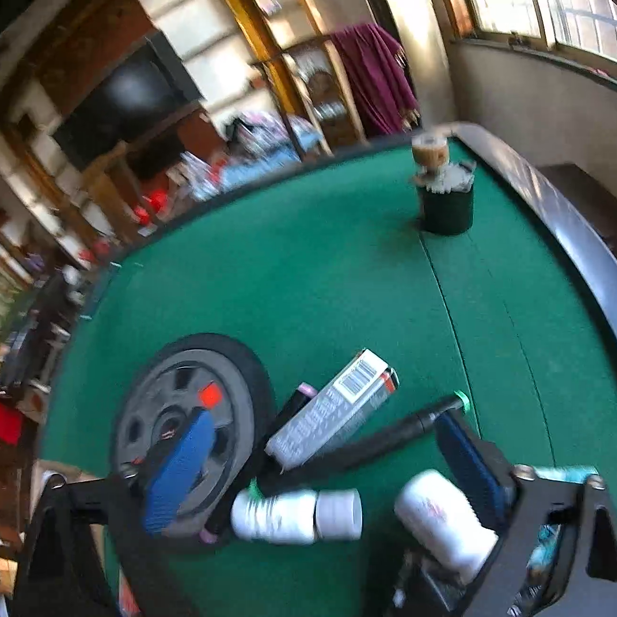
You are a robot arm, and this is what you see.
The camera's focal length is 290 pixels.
the barcode box at x=366, y=382 width (cm) = 3
proximity winner the white bottle at x=300, y=517 vs the barcode box at x=366, y=382 = white bottle
physical length of the barcode box at x=366, y=382 (cm) = 9
